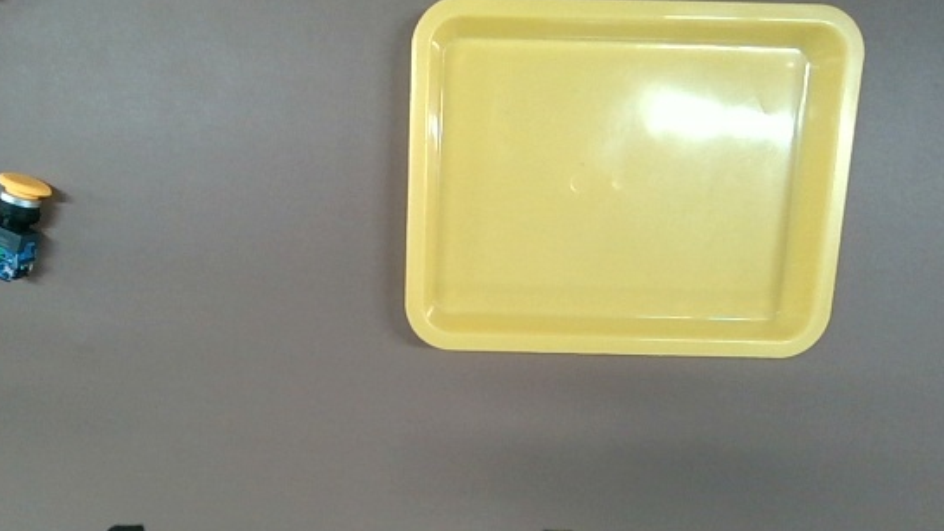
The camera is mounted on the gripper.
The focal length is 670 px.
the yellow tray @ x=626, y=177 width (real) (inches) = 13.3
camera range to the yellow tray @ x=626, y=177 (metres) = 0.532
